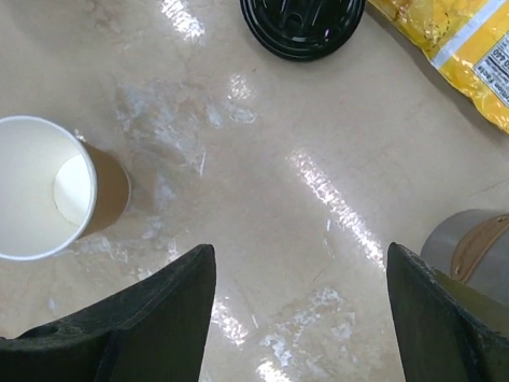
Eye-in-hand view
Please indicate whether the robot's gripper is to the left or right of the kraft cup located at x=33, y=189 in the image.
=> Right.
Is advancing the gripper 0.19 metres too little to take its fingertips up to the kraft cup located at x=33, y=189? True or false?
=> False.
